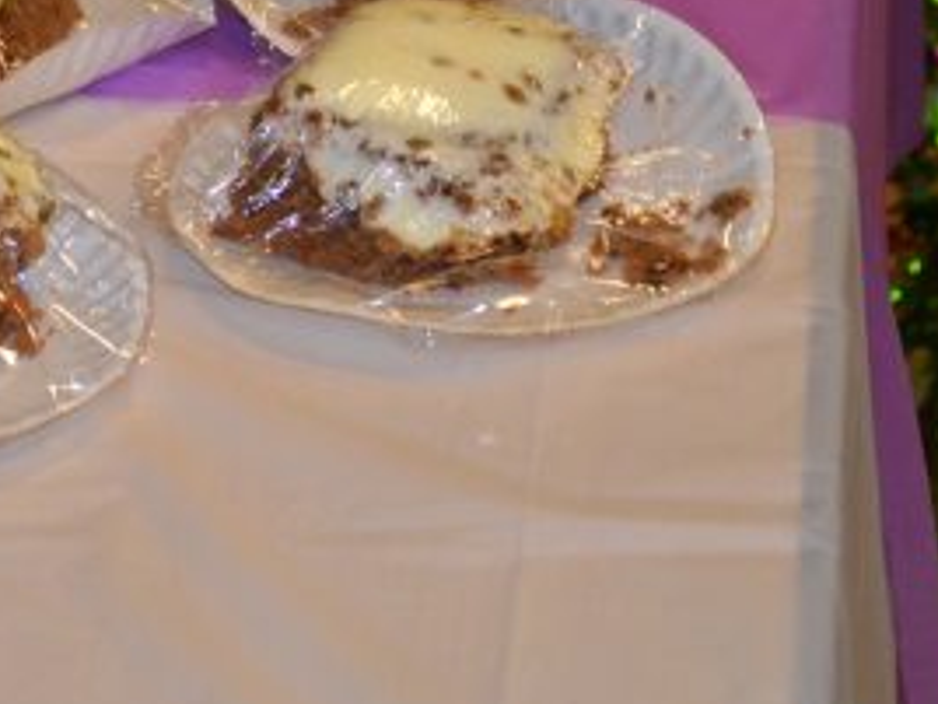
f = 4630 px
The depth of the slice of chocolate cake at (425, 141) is 117 centimeters.
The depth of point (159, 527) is 113 centimeters.
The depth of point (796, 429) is 113 centimeters.
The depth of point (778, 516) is 111 centimeters.
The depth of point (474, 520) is 111 centimeters.
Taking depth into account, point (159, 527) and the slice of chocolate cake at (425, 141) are 12 centimeters apart.
